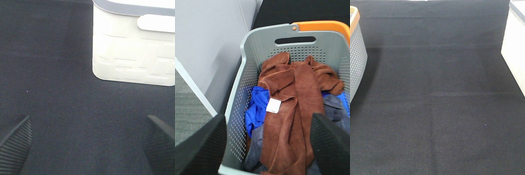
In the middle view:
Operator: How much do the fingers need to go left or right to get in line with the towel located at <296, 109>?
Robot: right by 2.6 inches
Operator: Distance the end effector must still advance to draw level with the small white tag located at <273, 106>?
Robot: 10.0 inches
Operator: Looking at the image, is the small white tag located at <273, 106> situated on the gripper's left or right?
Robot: right
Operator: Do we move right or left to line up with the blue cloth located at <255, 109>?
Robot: left
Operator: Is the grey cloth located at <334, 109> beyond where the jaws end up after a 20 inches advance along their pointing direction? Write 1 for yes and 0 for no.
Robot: 0
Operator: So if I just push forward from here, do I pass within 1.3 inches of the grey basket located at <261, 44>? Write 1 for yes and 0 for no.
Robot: 1
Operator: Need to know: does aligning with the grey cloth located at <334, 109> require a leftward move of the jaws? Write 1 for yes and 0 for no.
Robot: 0
